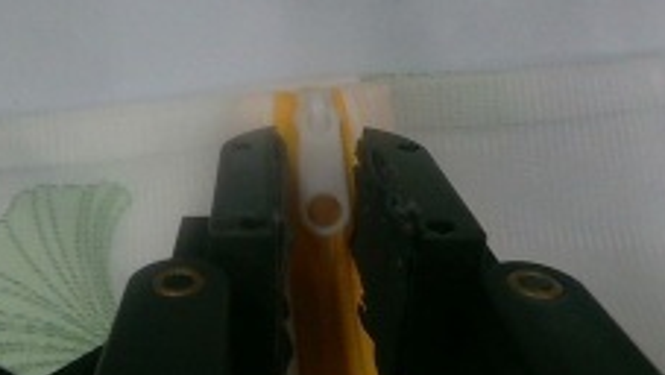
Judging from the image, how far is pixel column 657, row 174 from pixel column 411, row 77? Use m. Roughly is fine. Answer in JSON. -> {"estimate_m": 0.04}
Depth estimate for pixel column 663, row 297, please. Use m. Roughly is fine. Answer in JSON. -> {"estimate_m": 0.11}
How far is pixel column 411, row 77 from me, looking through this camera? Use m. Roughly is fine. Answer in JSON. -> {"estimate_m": 0.12}
